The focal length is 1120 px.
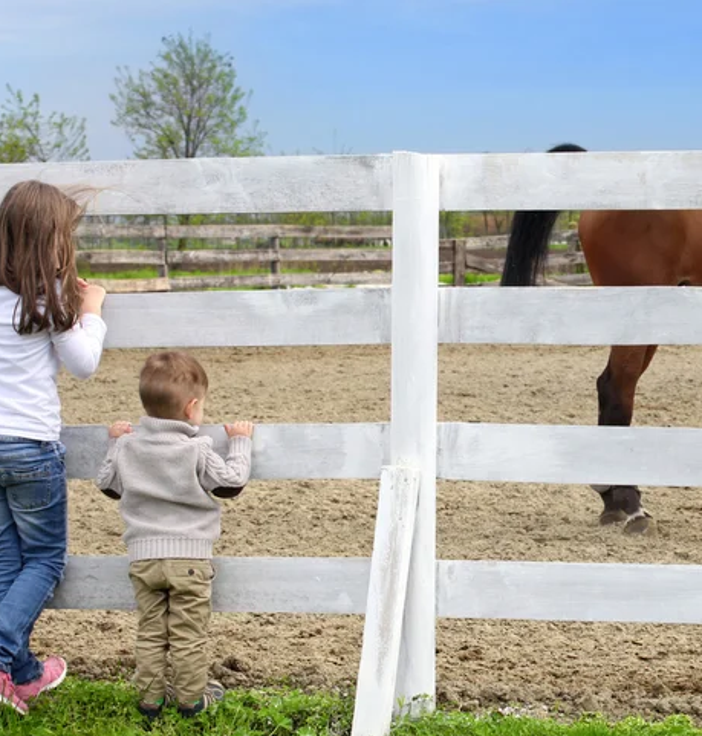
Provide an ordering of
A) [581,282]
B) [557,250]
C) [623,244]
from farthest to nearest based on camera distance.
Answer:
1. [557,250]
2. [581,282]
3. [623,244]

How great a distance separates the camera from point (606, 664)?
3.95 meters

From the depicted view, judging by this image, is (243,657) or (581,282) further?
(581,282)

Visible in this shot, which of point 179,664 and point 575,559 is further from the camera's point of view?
point 575,559

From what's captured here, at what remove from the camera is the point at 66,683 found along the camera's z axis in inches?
140

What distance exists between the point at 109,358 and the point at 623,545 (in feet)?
29.0

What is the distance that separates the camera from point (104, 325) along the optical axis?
3.23 metres

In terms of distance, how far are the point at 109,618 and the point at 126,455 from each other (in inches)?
56.7

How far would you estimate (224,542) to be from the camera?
5.43 meters

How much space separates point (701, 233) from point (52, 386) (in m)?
4.88

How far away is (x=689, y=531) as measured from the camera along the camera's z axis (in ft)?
19.0

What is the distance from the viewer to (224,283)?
60.1ft

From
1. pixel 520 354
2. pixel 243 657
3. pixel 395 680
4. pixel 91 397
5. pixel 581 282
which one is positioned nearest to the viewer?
pixel 395 680

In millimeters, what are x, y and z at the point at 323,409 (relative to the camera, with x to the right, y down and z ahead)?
(-221, 331, 9020)

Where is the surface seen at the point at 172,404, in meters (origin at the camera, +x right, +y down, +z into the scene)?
(-0.51, 0.11, 3.22)

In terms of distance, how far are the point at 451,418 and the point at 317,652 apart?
4694 millimetres

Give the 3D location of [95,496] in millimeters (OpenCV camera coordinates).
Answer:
(-1483, 745, 6519)

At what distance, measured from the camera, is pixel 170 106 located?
37.1 m

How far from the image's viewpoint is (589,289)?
3.28 m

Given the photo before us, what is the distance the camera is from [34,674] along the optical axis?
3.42m

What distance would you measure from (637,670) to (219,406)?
18.9 feet

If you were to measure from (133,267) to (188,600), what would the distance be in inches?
789

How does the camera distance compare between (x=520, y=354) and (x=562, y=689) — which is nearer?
(x=562, y=689)
